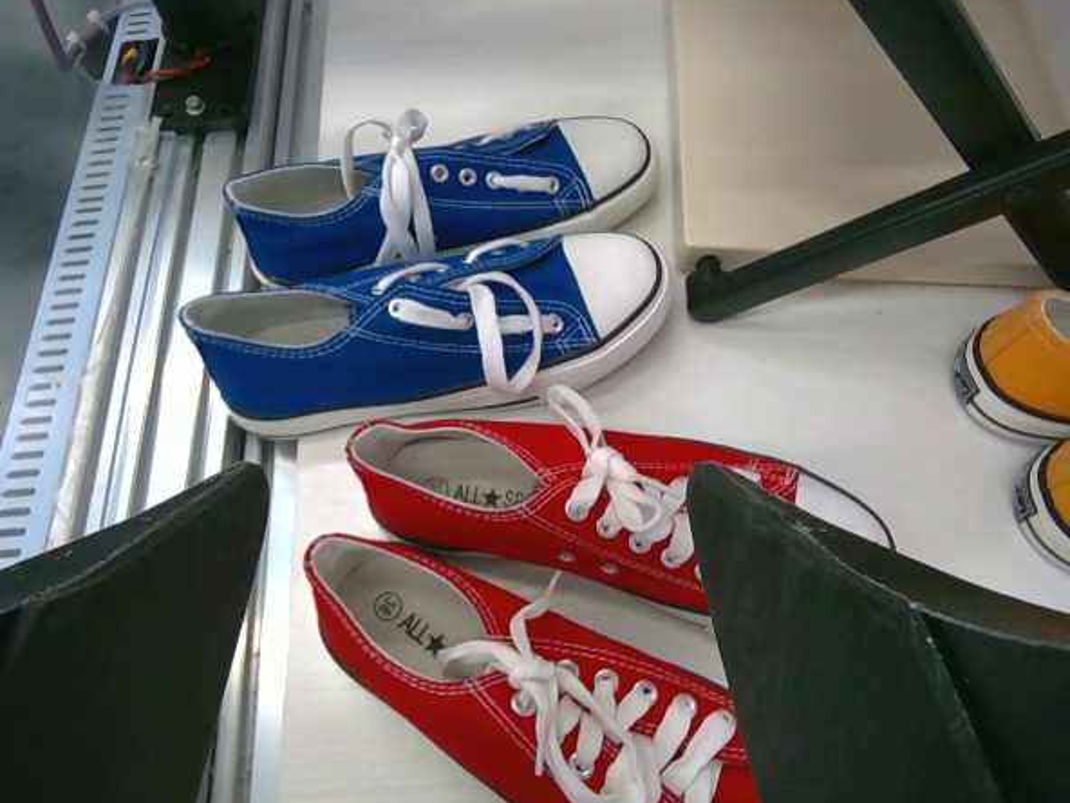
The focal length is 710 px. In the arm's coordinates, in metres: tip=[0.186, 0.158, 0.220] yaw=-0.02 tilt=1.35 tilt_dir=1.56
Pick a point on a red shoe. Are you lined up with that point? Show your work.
Red shoe: at (577, 726)
Spot straight below the gripper: (486, 619)
Offset right in the picture: about 0.035 m
Offset up in the picture: about -0.039 m
Picture right, in the arm's axes = (cos(yaw), sin(yaw)) = (cos(-0.02), sin(-0.02)) = (1.000, -0.020)
Picture up, in the arm's axes = (-sin(yaw), cos(yaw)) = (0.020, 1.000)
Move = offset right * picture right + offset up * picture up = 0.035 * (1.000, -0.020) + (-0.039) * (0.020, 1.000) = (0.034, -0.040) m
Goal = tip + move = (0.186, 0.158) + (0.034, -0.040) = (0.220, 0.118) m
Distance to move = sqrt(0.034^2 + (-0.040)^2) = 0.052 m
Lined up (within 0.02 m)? 0.052 >= 0.02, so no
